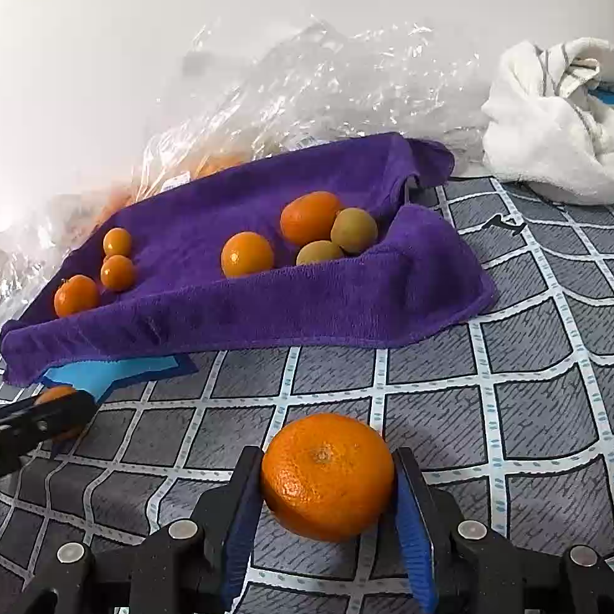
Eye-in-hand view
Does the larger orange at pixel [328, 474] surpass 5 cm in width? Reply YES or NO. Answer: NO.
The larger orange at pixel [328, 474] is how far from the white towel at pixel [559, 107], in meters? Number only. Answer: 0.252
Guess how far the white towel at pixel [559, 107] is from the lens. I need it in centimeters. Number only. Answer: 17.0
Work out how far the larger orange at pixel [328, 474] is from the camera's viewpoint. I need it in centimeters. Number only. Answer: 9.9
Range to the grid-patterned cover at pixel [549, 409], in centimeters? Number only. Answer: 11.9
